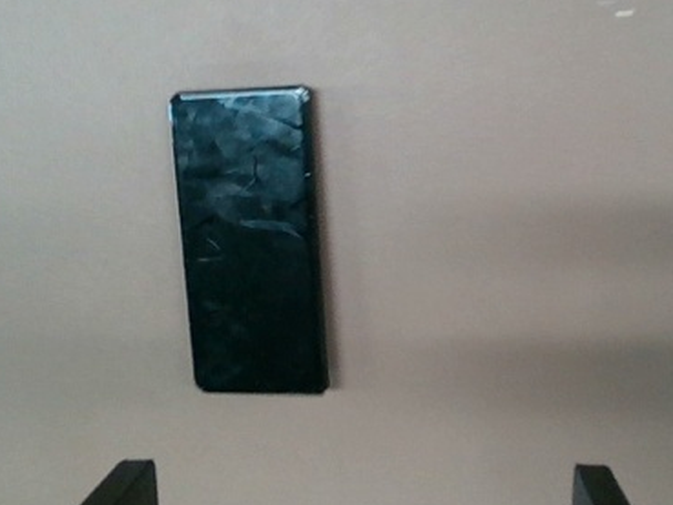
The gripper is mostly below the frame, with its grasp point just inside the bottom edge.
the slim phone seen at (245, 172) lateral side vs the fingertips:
left
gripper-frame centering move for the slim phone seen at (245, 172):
left by 0.075 m, up by 0.064 m
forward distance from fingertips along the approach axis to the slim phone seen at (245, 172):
0.201 m
